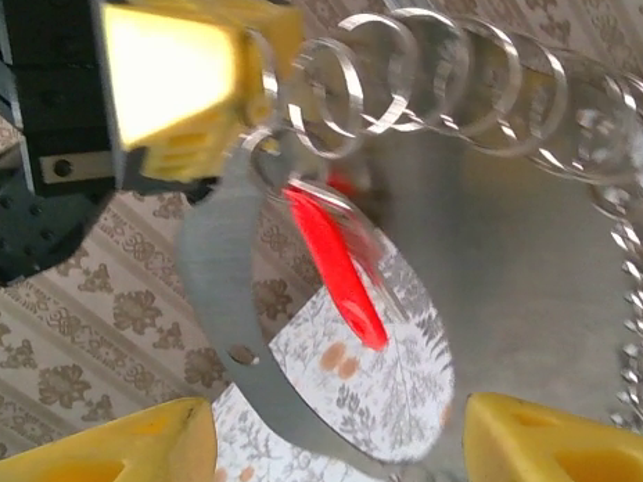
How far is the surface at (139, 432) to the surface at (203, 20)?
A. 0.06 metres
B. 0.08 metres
B. 0.08 metres

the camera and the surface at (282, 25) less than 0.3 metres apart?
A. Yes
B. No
A. Yes

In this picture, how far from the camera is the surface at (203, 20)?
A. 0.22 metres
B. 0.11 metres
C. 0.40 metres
B. 0.11 metres

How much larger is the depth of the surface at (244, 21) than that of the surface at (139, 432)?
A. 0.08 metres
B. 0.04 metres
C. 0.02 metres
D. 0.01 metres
B. 0.04 metres

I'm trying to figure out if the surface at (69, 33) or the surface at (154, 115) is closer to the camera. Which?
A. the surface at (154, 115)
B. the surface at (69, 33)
A. the surface at (154, 115)

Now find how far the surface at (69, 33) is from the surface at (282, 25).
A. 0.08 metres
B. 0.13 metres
A. 0.08 metres

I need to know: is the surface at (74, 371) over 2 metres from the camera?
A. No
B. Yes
A. No

